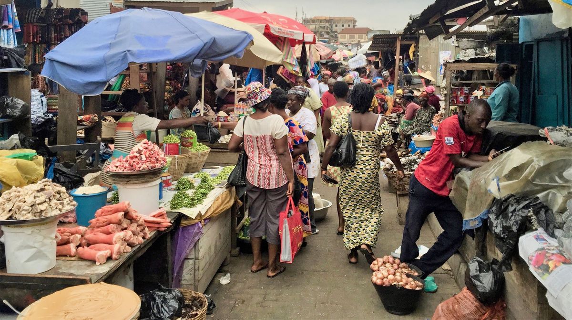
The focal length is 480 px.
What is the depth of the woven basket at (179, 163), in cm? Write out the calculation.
Opposite edges: (181, 147), (181, 177)
Real size: about 34.7 cm
Size in pixels = 177 - 147 = 30 px
Distance from the camera = focal length * real size / size in pixels = 480 * 34.7 / 30 = 555.2 cm
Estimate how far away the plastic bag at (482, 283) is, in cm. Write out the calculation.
Opposite edges: (484, 260), (484, 304)
Real size: about 33.5 cm
Size in pixels = 304 - 260 = 44 px
Distance from the camera = focal length * real size / size in pixels = 480 * 33.5 / 44 = 365.5 cm
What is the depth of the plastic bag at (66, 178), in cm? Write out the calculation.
Opposite edges: (53, 167), (82, 184)
Real size: about 33.2 cm
Size in pixels = sqrt((82 - 53)^2 + (184 - 167)^2) = 34 px
Distance from the camera = focal length * real size / size in pixels = 480 * 33.2 / 34 = 468.7 cm
